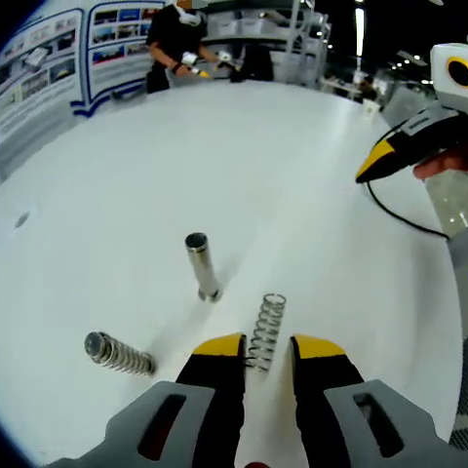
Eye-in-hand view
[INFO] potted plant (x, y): Potted plant not found.
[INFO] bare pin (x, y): (201, 264)
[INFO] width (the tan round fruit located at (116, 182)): Not in view.
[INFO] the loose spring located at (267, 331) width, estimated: 1.6 cm.
